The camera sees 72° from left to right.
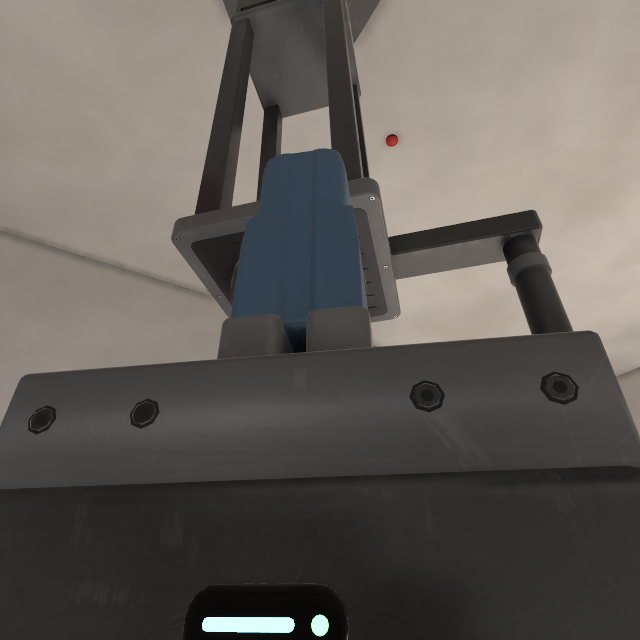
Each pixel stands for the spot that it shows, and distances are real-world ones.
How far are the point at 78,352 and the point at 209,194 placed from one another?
1337 mm

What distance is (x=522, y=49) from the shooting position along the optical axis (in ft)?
3.71

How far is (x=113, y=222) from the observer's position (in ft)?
5.19

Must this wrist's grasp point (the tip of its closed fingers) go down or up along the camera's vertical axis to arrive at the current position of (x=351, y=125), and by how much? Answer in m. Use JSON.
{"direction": "up", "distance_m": 0.159}

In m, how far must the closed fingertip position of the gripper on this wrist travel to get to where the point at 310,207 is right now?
0.03

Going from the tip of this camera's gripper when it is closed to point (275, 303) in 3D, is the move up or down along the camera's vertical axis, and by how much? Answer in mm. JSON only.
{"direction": "down", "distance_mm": 29}

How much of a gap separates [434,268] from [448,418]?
0.43 meters

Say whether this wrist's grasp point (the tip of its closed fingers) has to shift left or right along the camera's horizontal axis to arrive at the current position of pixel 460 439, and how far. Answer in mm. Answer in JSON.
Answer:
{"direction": "right", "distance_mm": 20}

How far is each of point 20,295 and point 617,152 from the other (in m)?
2.02

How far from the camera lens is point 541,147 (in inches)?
53.83

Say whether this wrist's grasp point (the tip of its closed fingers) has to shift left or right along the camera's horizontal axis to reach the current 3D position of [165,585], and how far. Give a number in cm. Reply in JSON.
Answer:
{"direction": "left", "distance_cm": 1.8}

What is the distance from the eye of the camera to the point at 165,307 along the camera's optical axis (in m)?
1.79

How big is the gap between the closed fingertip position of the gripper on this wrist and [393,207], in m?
1.49

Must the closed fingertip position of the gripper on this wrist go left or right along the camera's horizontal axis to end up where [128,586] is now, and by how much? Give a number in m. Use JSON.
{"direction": "left", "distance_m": 0.022}

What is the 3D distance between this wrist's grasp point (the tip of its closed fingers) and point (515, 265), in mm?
346

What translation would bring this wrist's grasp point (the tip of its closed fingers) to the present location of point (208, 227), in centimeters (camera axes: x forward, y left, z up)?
(25.8, 9.5, 4.8)

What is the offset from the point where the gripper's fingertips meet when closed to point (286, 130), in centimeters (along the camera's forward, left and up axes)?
(117.3, 9.7, 52.4)

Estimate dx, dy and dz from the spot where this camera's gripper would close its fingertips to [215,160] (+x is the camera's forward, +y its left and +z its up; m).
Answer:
(0.334, 0.107, 0.134)

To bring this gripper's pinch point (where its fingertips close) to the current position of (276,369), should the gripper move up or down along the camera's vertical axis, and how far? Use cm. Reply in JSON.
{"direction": "down", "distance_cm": 4.0}

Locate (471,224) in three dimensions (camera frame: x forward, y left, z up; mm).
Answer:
(446, -153, 96)
